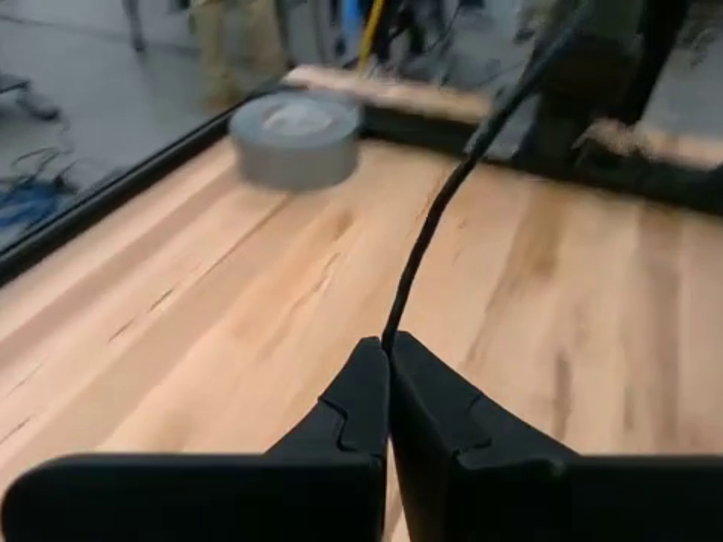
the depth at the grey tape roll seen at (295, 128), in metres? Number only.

0.509

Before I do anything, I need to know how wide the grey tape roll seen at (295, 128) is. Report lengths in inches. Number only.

4.9

